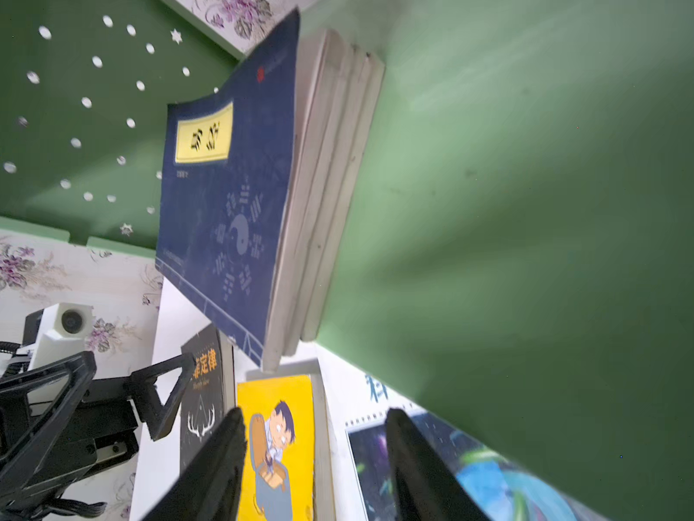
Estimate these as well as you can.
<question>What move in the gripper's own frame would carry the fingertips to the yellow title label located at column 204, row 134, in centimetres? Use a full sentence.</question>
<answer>In the end effector's own frame, reaching the yellow title label located at column 204, row 134 takes a move of 7.5 centimetres to the left, 6.7 centimetres up and 17.3 centimetres forward.</answer>
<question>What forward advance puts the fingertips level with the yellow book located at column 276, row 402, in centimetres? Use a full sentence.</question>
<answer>The forward offset of the yellow book located at column 276, row 402 from the gripper's fingertips along the gripper's pointing direction is 15.6 centimetres.</answer>
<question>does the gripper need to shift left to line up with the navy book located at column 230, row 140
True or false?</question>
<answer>true</answer>
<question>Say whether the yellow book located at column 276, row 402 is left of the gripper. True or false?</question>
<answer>true</answer>
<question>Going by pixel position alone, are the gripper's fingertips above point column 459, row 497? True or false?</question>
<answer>True.</answer>
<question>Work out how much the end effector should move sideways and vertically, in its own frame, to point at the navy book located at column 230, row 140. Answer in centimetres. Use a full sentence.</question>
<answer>The sideways and vertical offset from the gripper's axis to the navy book located at column 230, row 140 is 4.6 centimetres to the left and 6.8 centimetres up.</answer>
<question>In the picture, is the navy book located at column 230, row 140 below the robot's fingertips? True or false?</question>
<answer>False.</answer>
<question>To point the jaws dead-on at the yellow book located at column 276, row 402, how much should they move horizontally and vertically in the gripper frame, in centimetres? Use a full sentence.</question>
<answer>The in-plane displacement from the gripper axis to the yellow book located at column 276, row 402 amounts to 3.3 centimetres to the left and 18.6 centimetres down.</answer>
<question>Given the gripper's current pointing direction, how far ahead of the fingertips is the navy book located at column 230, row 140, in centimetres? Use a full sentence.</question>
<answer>Measured along the approach axis, the fingertips are short of the navy book located at column 230, row 140 by 12.9 centimetres.</answer>
